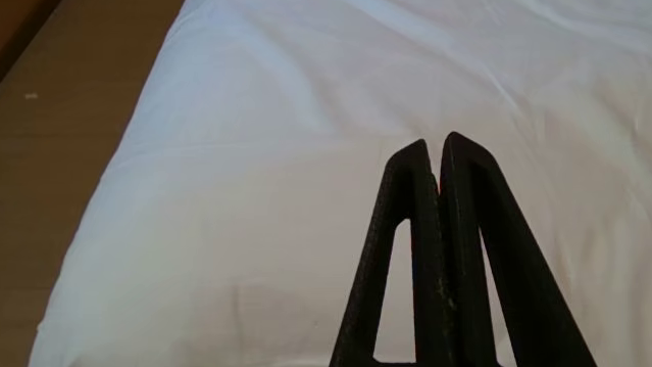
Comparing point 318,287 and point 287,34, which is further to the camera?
point 287,34

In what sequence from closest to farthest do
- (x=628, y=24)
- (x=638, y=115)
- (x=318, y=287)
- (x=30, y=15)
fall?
(x=318, y=287)
(x=638, y=115)
(x=628, y=24)
(x=30, y=15)

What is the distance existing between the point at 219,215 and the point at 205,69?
15.3cm

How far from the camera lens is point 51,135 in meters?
1.416

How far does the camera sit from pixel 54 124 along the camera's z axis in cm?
144.2

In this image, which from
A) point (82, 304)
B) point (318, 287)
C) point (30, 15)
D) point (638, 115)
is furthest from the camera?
point (30, 15)

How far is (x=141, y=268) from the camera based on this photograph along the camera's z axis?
0.390 metres

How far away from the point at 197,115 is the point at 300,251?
14.9cm

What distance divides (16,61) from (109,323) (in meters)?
1.432

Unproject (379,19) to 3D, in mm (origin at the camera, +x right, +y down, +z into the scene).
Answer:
(44, -134, 540)

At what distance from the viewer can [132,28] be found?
1.683 metres

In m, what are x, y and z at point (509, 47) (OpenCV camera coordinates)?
(0.141, -0.105, 0.500)

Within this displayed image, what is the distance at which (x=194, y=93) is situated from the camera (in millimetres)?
491

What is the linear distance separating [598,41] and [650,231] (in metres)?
0.197

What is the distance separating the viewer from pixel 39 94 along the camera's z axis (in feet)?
4.979

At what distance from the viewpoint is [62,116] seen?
57.33 inches

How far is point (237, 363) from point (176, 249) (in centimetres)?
7.7

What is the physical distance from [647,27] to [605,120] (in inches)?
5.33

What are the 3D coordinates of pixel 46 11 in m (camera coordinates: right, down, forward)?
(-0.723, -0.445, 1.768)

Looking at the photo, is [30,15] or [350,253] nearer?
[350,253]

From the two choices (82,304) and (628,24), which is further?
(628,24)

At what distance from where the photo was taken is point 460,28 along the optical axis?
1.726 ft

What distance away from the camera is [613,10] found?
0.533m
